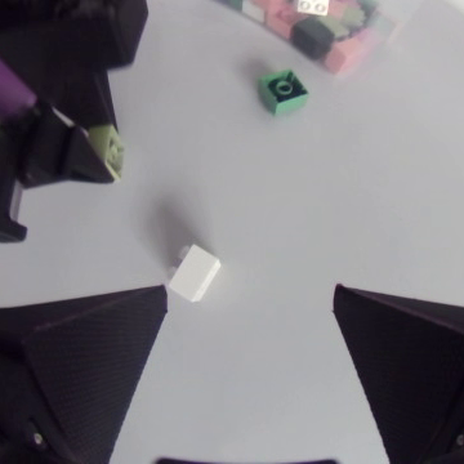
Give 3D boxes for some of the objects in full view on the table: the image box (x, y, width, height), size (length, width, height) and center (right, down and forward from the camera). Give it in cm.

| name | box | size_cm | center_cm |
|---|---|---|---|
| green toy brick | [258, 70, 50, 45] | [3.7, 3.6, 2.2] | [4.1, -11.7, 23.0] |

